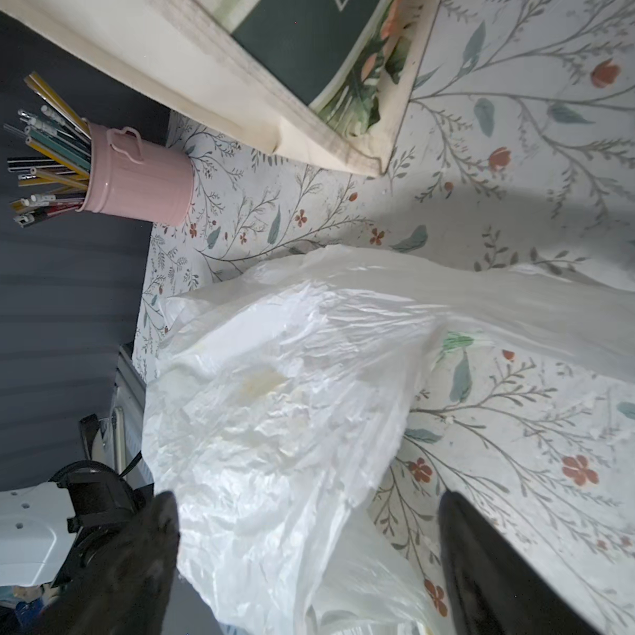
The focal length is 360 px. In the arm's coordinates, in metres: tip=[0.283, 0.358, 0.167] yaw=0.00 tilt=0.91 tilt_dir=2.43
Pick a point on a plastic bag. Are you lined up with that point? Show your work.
Plastic bag: pixel (299, 353)
Going straight down, the gripper lands at: (494, 418)
Error right in the picture ≈ -0.055 m
Error up in the picture ≈ 0.037 m
Picture right, in the arm's axes = (cos(yaw), sin(yaw)) = (cos(0.00), sin(0.00)) = (1.000, 0.000)
Picture up, in the arm's axes = (-sin(yaw), cos(yaw)) = (0.000, 1.000)
Move = error right × picture right + error up × picture up = -0.055 × (1.000, 0.000) + 0.037 × (0.000, 1.000) = (-0.055, 0.037) m
Target = tip + move = (0.283, 0.358) + (-0.055, 0.037) = (0.228, 0.395) m
Length of the move = √((-0.055)² + 0.037²) = 0.066 m
Lined up (within 0.02 m)? 0.066 ≥ 0.02, so no
